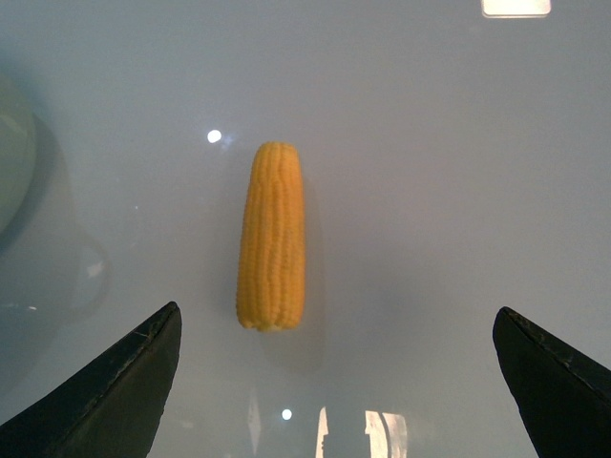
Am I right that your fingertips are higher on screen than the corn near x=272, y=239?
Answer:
no
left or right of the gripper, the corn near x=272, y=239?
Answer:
left
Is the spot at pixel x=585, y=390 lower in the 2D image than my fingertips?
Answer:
yes
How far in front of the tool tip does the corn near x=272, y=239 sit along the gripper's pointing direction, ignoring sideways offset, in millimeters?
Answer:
156
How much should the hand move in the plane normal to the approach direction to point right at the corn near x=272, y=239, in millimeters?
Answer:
32 left / 70 down
